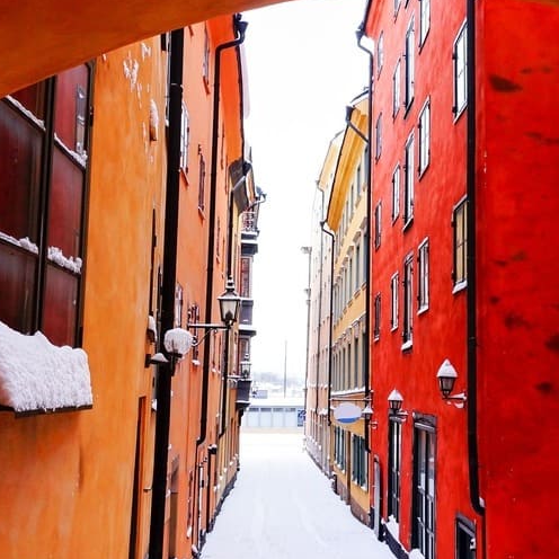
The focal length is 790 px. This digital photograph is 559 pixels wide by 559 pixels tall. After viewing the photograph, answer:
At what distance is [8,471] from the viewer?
3172 millimetres

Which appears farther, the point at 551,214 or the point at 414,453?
the point at 414,453

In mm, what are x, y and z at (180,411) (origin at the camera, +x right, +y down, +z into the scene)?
(-1529, 2055, 12317)

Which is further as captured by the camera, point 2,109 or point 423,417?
point 423,417

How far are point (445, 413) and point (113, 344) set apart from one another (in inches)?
319

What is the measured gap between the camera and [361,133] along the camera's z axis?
25.1 m

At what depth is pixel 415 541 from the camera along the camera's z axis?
1497 cm

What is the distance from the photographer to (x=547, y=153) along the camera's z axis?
10.7 meters

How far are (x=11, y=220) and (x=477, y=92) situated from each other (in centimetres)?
903

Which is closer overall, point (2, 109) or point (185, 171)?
point (2, 109)

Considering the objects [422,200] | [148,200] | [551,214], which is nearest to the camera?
[148,200]

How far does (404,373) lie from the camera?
55.0 feet

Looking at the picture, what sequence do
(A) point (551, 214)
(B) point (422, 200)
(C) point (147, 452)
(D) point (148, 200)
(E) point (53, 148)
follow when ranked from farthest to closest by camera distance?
(B) point (422, 200) → (A) point (551, 214) → (C) point (147, 452) → (D) point (148, 200) → (E) point (53, 148)

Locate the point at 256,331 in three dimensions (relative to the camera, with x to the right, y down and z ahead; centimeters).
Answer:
(-97, 221, 3335)

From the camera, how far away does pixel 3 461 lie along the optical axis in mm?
3116

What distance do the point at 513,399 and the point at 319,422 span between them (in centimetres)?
3045

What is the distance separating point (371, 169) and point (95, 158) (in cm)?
1944

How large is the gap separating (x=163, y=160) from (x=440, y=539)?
7.63 metres

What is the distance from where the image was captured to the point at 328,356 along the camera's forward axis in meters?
36.3

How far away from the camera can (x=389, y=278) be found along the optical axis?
19.5 metres

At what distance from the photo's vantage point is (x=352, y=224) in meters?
29.3

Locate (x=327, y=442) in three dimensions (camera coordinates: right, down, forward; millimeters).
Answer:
(2073, 7041, 34239)

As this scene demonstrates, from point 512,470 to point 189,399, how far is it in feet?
18.8
